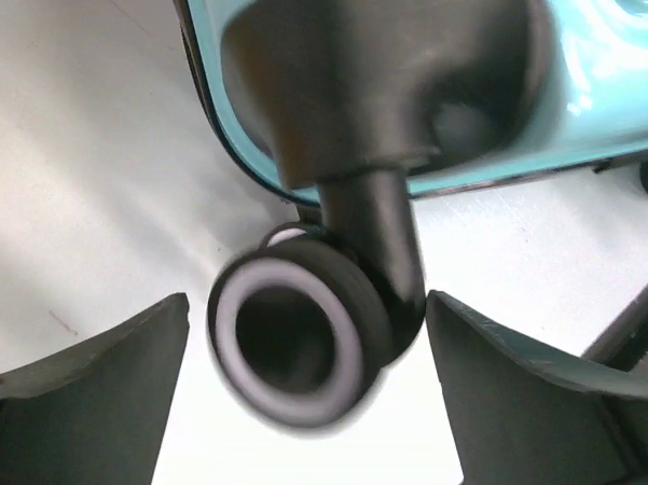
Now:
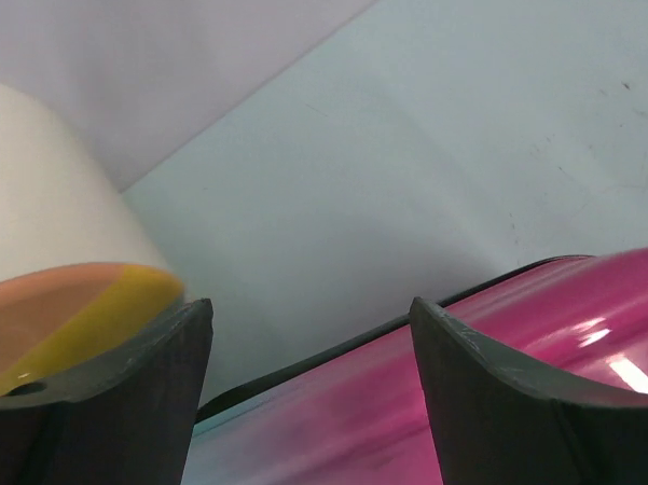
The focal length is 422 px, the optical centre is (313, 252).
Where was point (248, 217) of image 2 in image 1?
out of view
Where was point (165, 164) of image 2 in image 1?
out of view
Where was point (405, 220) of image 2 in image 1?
out of view
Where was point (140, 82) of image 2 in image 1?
out of view
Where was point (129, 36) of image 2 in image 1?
out of view
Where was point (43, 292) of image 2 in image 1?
out of view
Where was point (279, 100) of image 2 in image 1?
out of view
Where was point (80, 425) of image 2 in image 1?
on the gripper
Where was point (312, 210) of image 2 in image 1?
out of view
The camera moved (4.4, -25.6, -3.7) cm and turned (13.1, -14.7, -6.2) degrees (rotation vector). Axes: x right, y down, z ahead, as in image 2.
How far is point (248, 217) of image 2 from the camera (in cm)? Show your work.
Match in image 1: out of view, so can't triangulate
Depth by eye ≈ 42.5 cm
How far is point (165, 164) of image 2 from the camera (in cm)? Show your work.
Match in image 1: out of view, so can't triangulate
Depth by eye ≈ 44.6 cm
